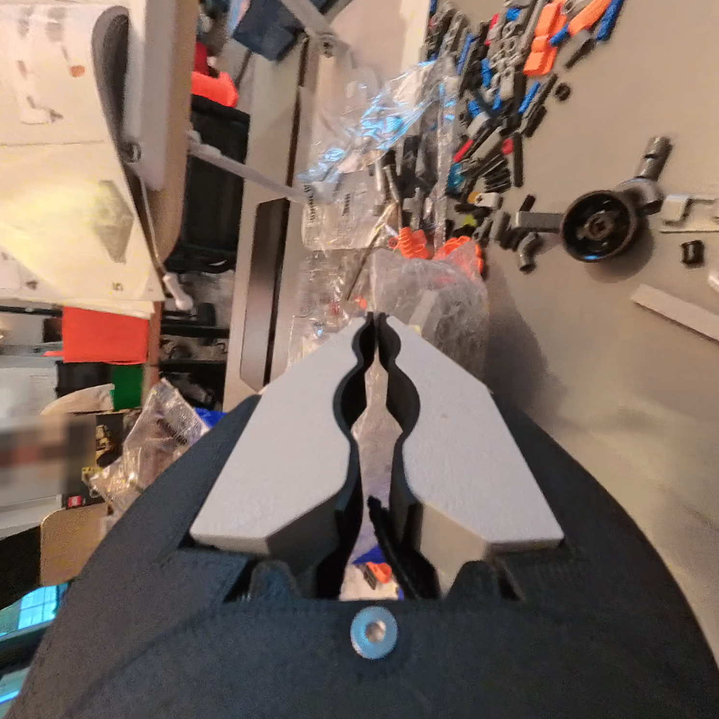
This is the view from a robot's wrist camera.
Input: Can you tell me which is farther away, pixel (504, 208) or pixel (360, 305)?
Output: pixel (360, 305)
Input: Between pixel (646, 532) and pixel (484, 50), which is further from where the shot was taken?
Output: pixel (484, 50)
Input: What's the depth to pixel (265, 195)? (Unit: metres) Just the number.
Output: 0.541
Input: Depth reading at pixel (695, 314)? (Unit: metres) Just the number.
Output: 0.148
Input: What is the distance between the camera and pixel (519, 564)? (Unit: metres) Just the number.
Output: 0.059
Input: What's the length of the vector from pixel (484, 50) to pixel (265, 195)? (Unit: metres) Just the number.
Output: 0.362
